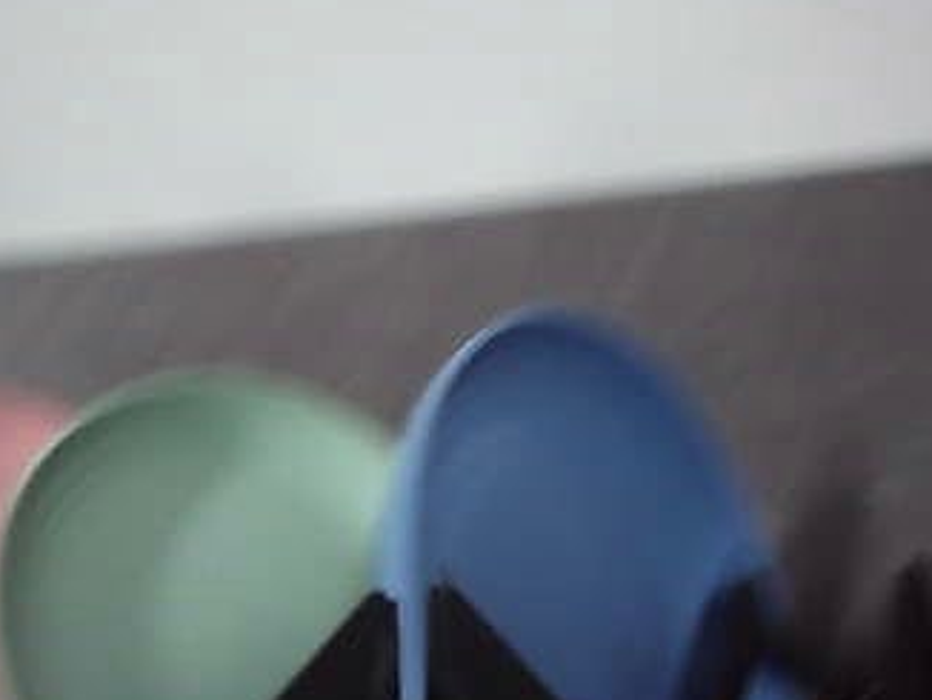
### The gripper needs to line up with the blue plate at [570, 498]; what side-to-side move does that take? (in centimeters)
Around 5.0 centimeters to the right.

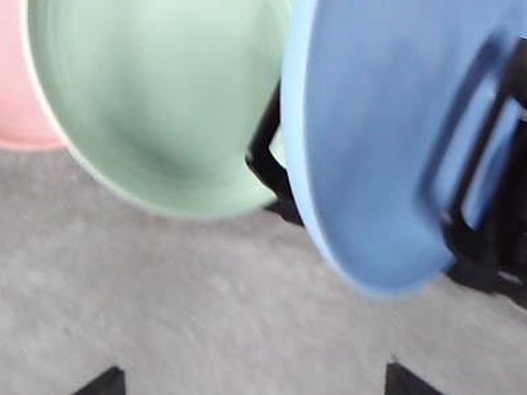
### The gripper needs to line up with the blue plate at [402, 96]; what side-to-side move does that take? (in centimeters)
Around 7.6 centimeters to the right.

